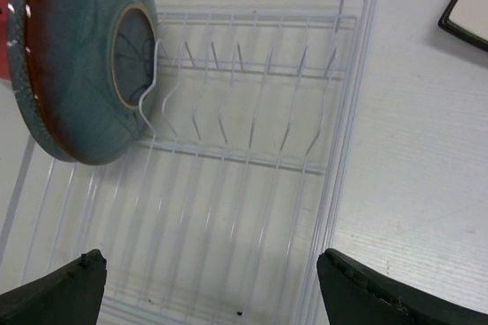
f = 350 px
[INFO] forward distance from the jaw tips along the approach axis to the plate at <81, 43>: 0.187 m
[INFO] range to the rack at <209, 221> from gripper tips: 0.247 m
[INFO] the plate at <81, 43> horizontal offset from tool tip: 0.099 m to the left
